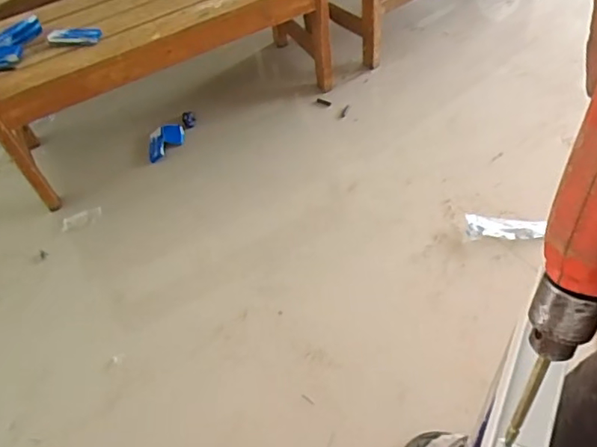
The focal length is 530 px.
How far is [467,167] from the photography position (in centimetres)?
157.1

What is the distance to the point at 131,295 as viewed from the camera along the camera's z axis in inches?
63.25

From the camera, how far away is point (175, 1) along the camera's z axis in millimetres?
1547

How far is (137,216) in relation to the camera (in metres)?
1.682

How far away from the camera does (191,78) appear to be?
6.648 ft

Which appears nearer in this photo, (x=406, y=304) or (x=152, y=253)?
(x=406, y=304)

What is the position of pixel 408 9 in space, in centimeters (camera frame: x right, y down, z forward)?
(45.1, -87.5, 218.4)

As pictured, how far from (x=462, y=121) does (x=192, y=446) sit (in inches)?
49.42

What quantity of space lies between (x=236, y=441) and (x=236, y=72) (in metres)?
1.453

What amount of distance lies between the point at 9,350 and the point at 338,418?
886 mm

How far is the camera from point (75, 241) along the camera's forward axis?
5.269 ft

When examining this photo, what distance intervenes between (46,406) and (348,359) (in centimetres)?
73.2

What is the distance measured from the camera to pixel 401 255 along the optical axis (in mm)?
1422

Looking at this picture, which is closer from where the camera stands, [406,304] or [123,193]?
[406,304]

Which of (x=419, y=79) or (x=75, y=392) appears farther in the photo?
(x=419, y=79)

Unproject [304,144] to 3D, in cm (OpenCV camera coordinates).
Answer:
(1.8, -25.9, 175.2)

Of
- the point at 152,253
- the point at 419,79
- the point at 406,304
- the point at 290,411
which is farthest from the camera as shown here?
the point at 419,79

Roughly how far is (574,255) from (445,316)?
107.4cm

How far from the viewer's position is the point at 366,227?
1.492 meters

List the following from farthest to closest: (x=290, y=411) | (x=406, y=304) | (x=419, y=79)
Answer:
1. (x=419, y=79)
2. (x=406, y=304)
3. (x=290, y=411)

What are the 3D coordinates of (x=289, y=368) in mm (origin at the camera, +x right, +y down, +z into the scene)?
(-20, 334, 1227)

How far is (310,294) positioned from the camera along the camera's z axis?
1362 mm

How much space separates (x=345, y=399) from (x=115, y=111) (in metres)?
1.316
